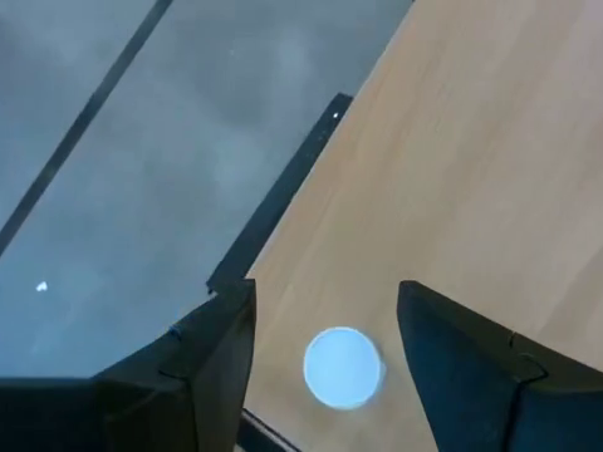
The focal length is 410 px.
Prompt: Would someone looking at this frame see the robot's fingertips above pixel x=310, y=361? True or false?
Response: True.

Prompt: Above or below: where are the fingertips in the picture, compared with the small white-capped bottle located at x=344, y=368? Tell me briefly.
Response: In the picture, the fingertips are above the small white-capped bottle located at x=344, y=368.

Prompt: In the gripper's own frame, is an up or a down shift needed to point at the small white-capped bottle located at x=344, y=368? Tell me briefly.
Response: The gripper should go down.

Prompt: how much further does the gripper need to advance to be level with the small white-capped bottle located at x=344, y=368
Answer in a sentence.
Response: Measured along the approach axis, the fingertips are short of the small white-capped bottle located at x=344, y=368 by 0.014 m.

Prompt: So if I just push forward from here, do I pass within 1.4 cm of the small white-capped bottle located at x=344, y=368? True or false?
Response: False

